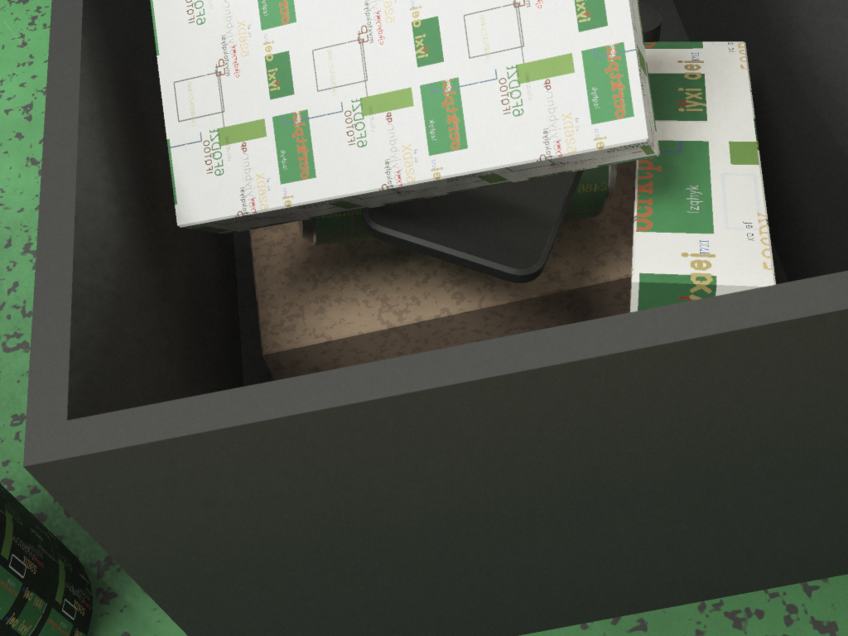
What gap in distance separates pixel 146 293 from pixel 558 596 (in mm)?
199

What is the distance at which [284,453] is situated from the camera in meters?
0.309

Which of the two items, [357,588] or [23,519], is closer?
[357,588]

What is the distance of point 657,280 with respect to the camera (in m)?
0.369

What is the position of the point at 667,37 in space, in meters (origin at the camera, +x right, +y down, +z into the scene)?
(0.143, -0.165, 0.653)

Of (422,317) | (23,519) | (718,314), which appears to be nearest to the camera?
(718,314)

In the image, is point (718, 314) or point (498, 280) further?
point (498, 280)

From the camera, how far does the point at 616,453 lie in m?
0.340

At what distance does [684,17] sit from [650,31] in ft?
0.431

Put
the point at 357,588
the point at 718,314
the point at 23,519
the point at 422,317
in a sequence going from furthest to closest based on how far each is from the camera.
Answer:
the point at 422,317 > the point at 23,519 > the point at 357,588 > the point at 718,314

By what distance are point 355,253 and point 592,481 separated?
19.4 centimetres

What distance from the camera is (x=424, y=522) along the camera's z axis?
36.1cm

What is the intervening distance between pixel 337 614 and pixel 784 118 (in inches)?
11.79

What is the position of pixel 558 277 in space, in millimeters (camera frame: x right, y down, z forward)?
(59, -18, 488)

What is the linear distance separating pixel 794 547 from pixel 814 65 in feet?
0.651

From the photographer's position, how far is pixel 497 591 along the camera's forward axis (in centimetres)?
42.5

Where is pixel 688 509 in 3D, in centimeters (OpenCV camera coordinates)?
(9.2, 6.7, 38.6)

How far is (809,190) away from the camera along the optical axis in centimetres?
49.7

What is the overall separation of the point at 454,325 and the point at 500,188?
83 mm

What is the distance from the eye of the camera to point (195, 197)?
0.406 metres

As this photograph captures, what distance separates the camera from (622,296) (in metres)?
0.496

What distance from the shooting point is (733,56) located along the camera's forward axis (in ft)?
1.602

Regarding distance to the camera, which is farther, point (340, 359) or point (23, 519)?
point (340, 359)
